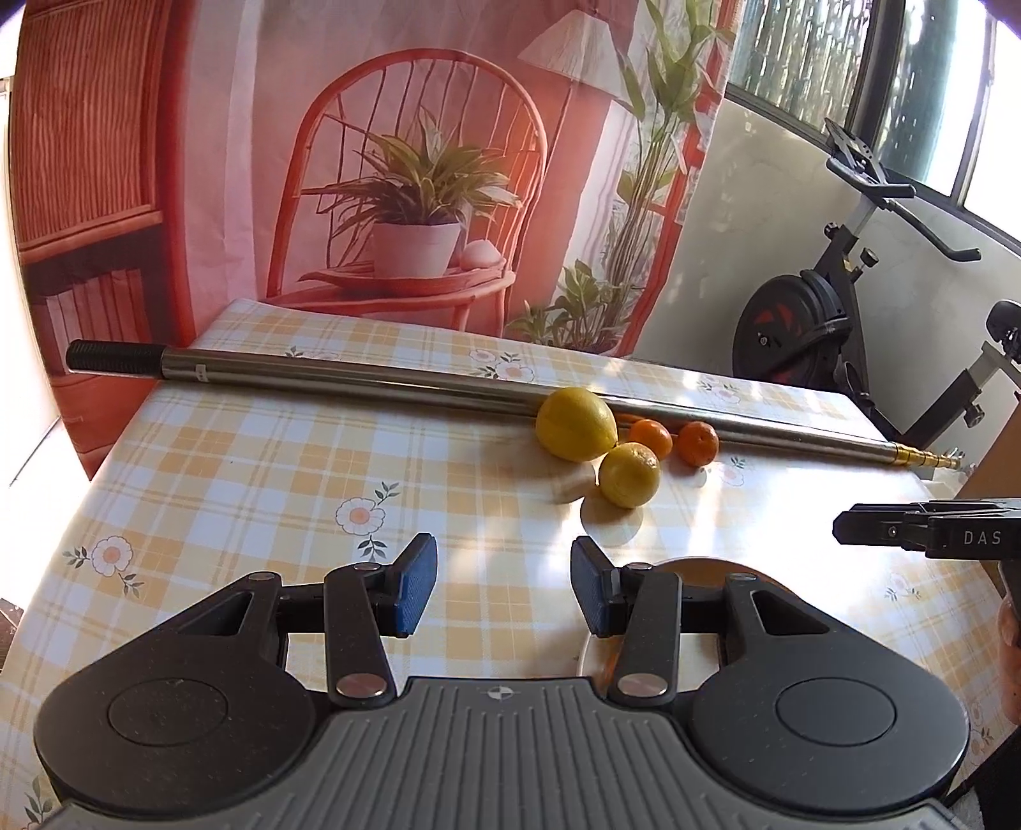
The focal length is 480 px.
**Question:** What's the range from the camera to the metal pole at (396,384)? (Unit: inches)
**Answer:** 14.7

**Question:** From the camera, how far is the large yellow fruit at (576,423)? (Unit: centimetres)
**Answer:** 34.5

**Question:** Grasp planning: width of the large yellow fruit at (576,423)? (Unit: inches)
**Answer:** 2.3

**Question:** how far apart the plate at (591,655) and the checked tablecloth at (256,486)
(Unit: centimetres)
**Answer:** 23.0

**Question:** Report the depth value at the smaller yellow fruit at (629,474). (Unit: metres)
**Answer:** 0.324

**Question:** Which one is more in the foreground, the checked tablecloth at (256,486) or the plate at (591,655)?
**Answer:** plate

